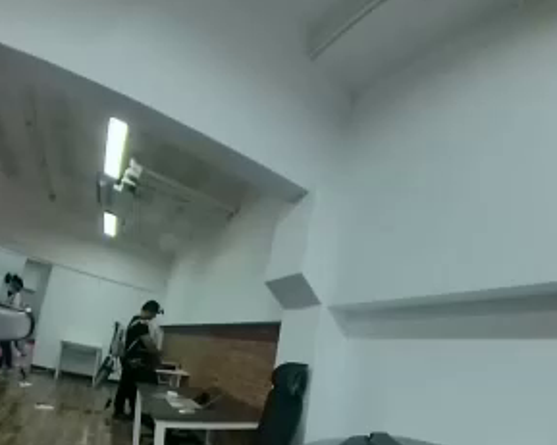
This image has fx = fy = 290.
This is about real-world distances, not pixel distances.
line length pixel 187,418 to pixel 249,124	169 centimeters
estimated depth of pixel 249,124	166 centimeters
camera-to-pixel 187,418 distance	149 centimeters
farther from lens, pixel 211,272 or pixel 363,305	pixel 211,272
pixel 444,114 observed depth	132 centimeters
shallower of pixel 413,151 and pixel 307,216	pixel 413,151
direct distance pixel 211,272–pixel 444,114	312 centimeters
